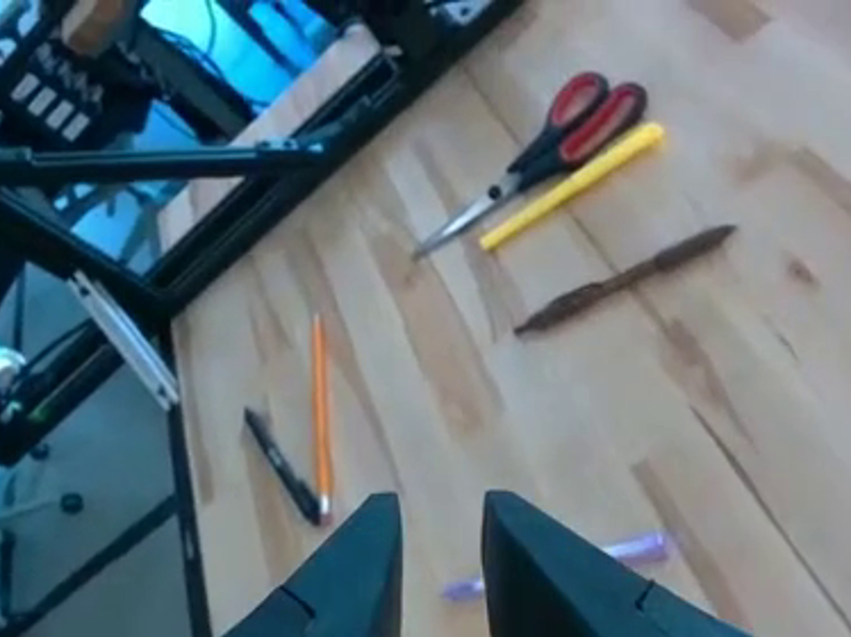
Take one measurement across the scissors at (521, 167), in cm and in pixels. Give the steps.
Real size ~ 18.7 cm
Opposite edges: (412, 255), (623, 85)
Apparent size = sqrt((623 - 412)**2 + (255 - 85)**2) = 271 px
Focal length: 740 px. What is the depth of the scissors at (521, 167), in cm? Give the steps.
Distance = focal length * real size / apparent size = 740 * 18.7 / 271 = 51.1 cm
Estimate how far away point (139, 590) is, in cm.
197.0
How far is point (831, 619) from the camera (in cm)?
31.4
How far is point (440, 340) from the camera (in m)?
0.519
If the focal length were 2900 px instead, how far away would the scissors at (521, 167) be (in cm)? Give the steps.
Distance = focal length * real size / apparent size = 2900 * 18.7 / 271 = 200.1 cm
